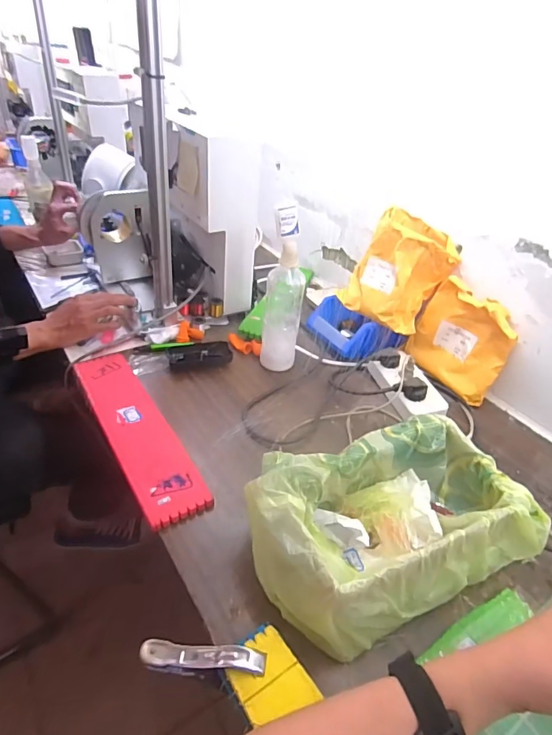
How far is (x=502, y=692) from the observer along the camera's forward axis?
31.2 cm

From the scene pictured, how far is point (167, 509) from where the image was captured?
0.53 m

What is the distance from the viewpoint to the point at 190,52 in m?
1.34

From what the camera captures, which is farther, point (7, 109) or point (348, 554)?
point (7, 109)

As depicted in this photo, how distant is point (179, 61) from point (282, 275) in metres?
1.05

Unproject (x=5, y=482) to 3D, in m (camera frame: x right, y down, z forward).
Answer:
(-0.456, 0.194, 0.758)

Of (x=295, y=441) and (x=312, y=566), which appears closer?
(x=312, y=566)

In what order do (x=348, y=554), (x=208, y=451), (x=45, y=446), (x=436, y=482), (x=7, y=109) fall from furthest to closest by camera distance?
(x=7, y=109) → (x=45, y=446) → (x=208, y=451) → (x=436, y=482) → (x=348, y=554)

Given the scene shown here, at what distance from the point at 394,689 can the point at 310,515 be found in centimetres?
17.1

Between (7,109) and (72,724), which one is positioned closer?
(72,724)

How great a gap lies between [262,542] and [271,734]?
0.570ft

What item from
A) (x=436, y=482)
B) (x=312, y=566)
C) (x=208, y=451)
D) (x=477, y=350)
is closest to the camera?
(x=312, y=566)

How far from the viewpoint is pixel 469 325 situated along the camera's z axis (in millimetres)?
737

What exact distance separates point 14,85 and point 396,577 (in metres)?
2.40

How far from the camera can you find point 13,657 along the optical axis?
3.077 feet

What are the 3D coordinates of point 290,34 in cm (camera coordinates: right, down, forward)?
(3.2, -71.9, 96.8)

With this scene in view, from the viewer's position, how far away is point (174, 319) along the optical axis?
2.727 ft

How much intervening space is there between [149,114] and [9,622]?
1.02 metres

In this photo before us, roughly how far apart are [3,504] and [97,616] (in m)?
0.43

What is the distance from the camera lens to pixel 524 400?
72.5cm

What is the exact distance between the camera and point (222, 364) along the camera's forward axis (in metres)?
0.78

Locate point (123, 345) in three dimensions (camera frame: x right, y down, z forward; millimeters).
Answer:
(-270, -39, 793)

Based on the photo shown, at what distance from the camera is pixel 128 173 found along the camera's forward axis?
3.640 feet
